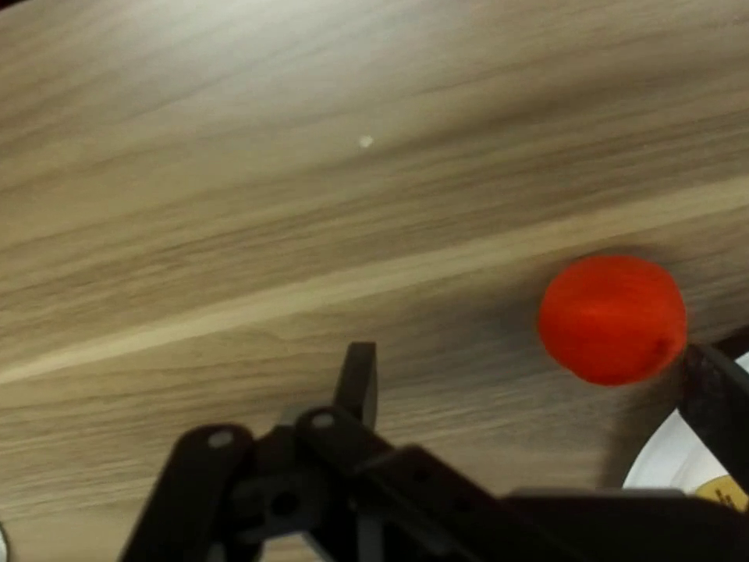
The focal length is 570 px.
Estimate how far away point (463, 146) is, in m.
0.191
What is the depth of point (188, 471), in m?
0.098
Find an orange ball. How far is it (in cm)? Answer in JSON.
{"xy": [612, 314], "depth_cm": 16.2}
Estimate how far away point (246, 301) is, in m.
0.224
